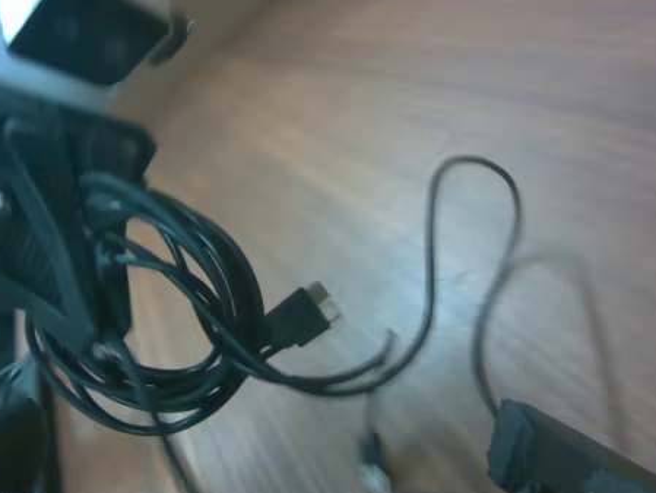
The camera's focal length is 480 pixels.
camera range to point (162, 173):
25.8 inches.
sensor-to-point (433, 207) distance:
14.5 inches.
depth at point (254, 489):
11.9 inches.
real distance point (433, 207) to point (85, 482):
14.4 inches.
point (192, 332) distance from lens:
16.7 inches.
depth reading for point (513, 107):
15.3 inches.
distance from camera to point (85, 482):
15.0 inches.
